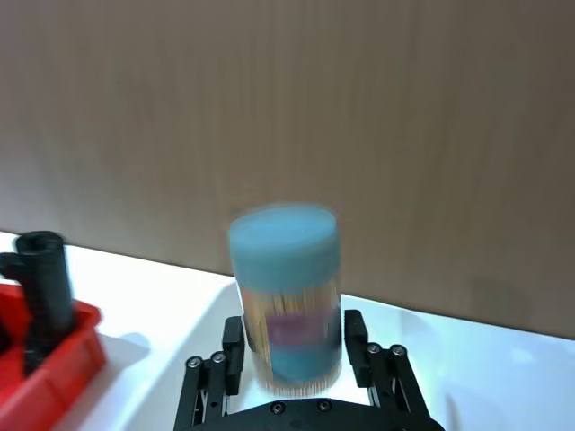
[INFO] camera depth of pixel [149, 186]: 48 centimeters.
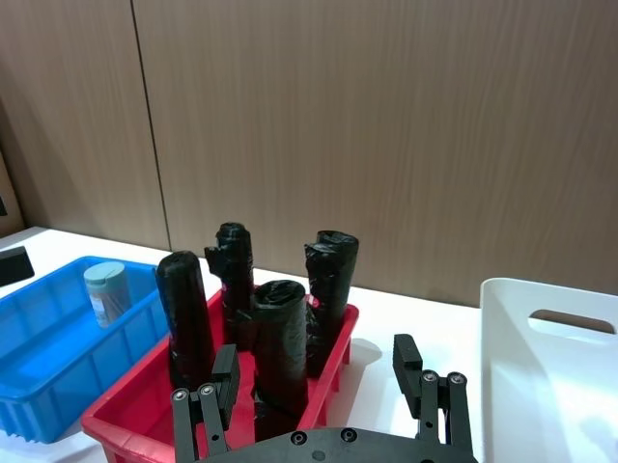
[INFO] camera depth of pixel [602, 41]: 41 centimeters.
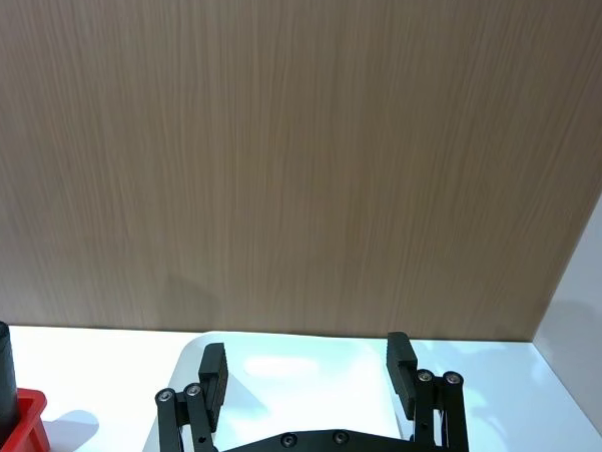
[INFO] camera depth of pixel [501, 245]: 49 centimeters.
